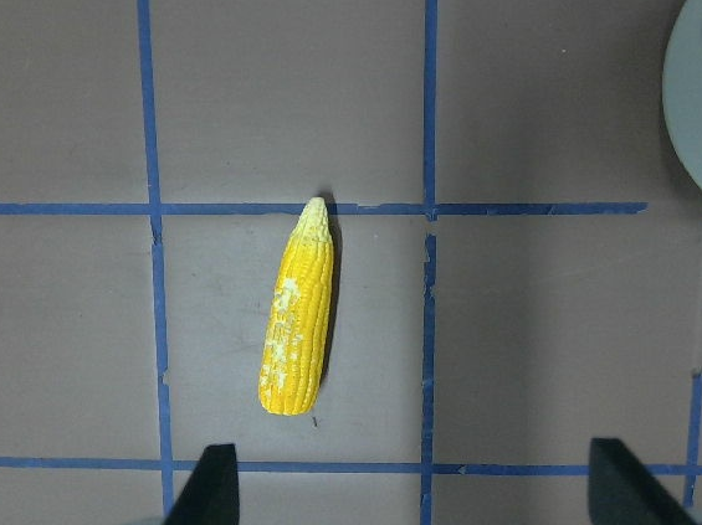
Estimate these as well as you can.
Input: In the direction the fingers point, how far is the blue tape lines seen at (160, 322) ahead of the jaws? (in cm)
Output: around 35.2 cm
Input: By how much, and which way, is the corn seen at (298, 329) off to the side of the gripper? (in cm)
Output: 6.7 cm left
Input: gripper to the blue tape lines seen at (160, 322): go left or go right?
Output: left
